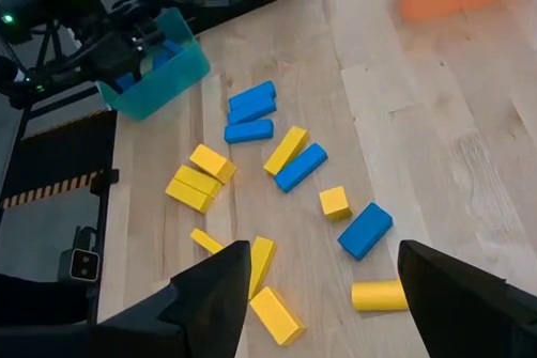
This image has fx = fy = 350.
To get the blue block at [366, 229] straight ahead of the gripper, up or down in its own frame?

down

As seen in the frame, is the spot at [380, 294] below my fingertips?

yes

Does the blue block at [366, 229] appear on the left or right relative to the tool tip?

right

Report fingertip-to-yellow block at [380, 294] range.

approx. 27.5 cm

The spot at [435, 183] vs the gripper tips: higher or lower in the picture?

higher

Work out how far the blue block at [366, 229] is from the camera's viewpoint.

approx. 38.7 cm

